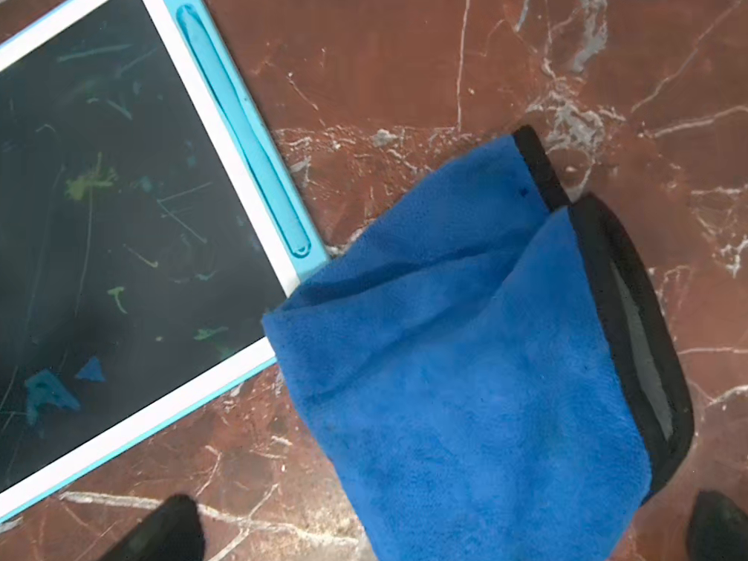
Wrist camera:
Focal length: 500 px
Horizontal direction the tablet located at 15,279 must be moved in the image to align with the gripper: right.
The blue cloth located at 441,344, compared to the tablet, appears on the right side in the image.
